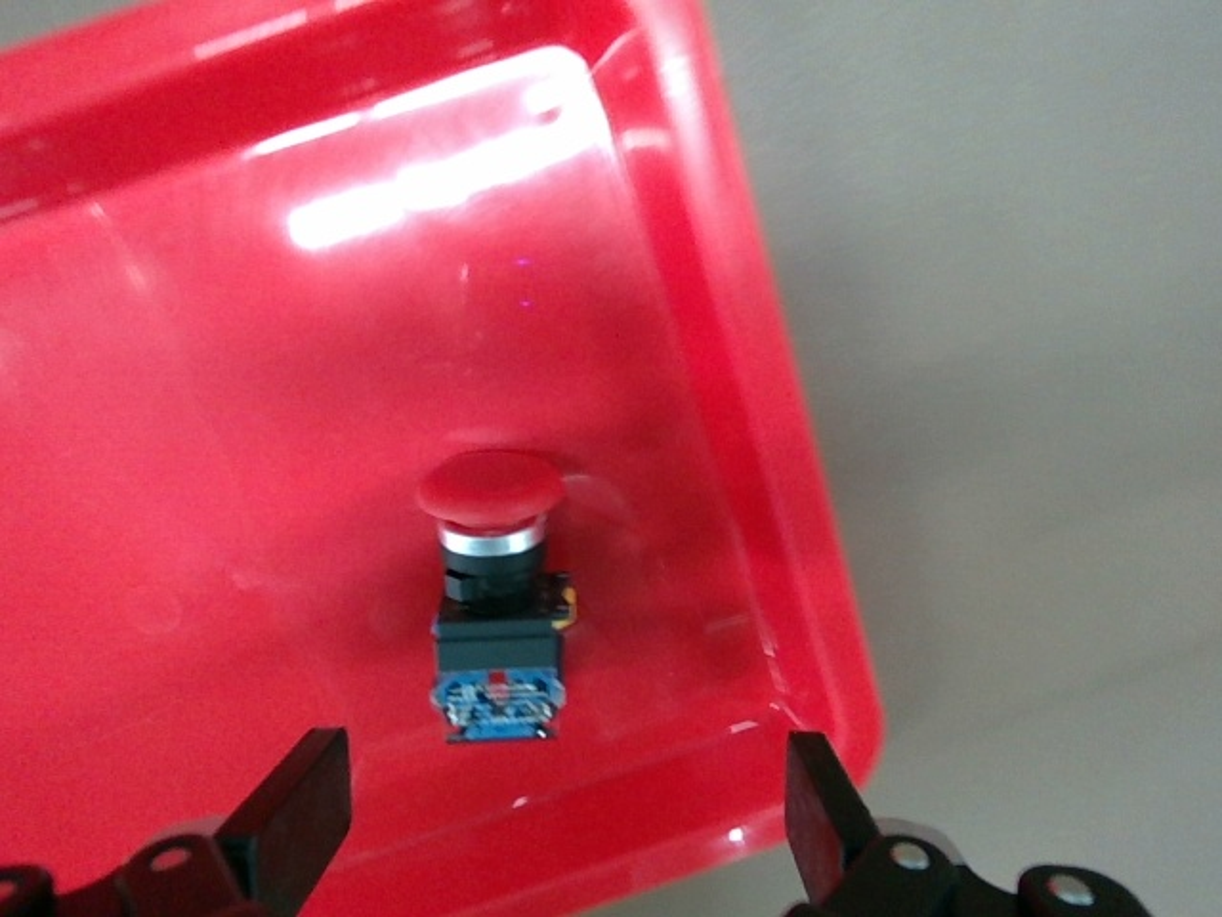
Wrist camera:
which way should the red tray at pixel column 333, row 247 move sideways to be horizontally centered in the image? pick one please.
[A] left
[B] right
B
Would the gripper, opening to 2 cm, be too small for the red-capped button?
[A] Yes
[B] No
A
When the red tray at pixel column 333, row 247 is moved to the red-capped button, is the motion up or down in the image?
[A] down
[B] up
A
